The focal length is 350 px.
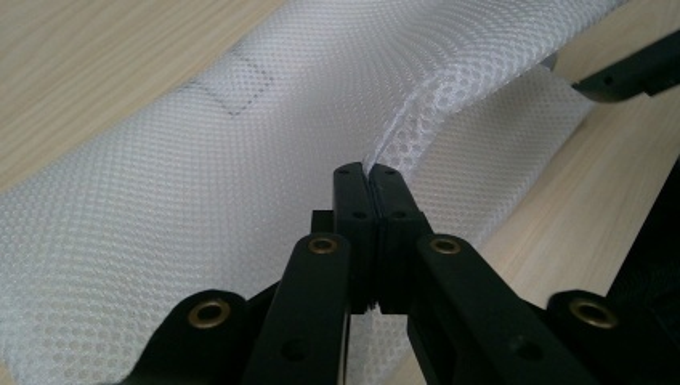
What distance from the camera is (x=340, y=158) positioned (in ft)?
0.60

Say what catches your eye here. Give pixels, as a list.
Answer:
- mesh cloth (199, 209)

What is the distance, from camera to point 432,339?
7.2 centimetres

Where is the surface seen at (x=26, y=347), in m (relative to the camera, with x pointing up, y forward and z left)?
(-0.049, 0.111, 0.100)

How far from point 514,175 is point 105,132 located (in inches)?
9.07

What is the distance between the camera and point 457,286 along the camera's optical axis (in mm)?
64

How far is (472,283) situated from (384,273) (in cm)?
2.5

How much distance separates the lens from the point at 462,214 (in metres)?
0.19

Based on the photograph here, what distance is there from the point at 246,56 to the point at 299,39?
1.35 inches

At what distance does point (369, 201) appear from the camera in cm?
9.4

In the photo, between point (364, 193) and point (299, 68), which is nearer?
point (364, 193)

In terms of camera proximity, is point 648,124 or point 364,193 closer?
point 364,193

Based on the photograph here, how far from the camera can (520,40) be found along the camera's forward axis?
13.3 centimetres

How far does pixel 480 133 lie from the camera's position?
0.21m

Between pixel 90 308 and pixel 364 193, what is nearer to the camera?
pixel 364 193

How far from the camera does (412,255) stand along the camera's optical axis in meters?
0.08

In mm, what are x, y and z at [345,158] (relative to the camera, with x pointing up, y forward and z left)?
(18, 180, -3)
